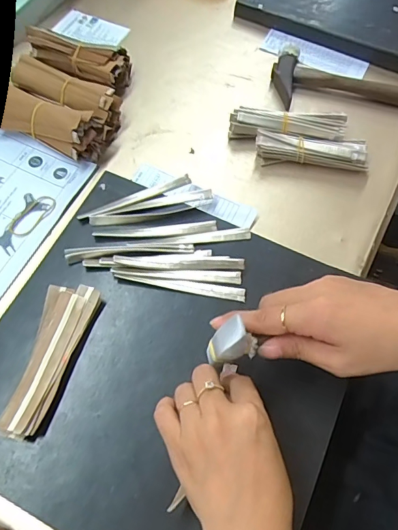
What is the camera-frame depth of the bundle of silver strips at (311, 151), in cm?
48.0
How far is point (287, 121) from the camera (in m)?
0.476
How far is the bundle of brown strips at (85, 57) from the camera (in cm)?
52.4
